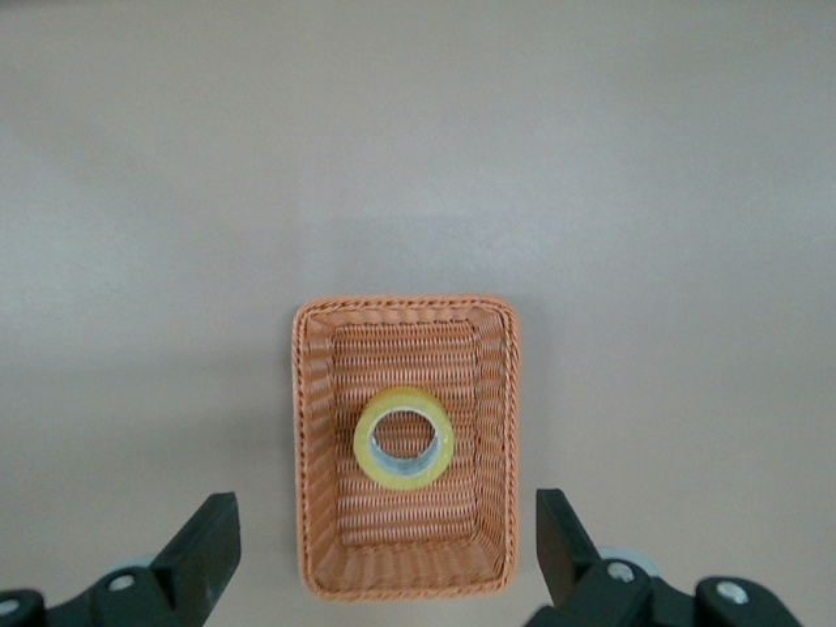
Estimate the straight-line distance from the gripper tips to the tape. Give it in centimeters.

43.0

